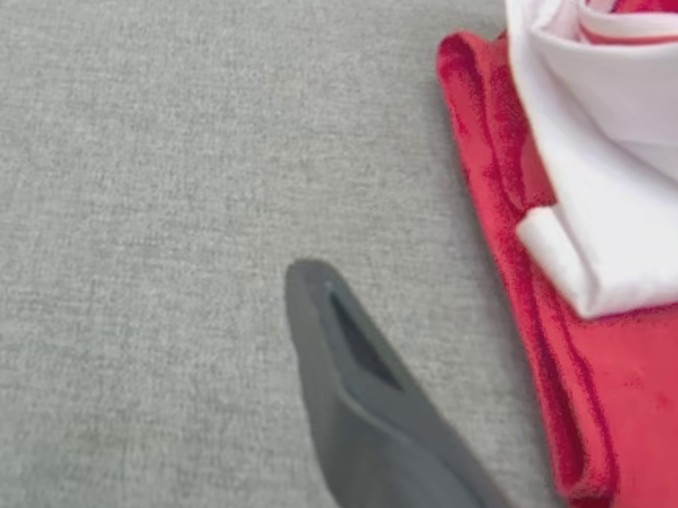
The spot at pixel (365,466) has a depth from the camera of 8 centimetres.
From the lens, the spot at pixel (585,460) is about 14 centimetres away.
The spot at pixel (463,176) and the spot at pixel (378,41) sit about 6 centimetres from each other.
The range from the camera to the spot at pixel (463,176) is 20 centimetres.
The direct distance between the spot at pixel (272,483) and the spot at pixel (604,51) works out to 10 centimetres.
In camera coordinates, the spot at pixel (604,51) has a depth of 16 centimetres.
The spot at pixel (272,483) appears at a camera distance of 13 centimetres.
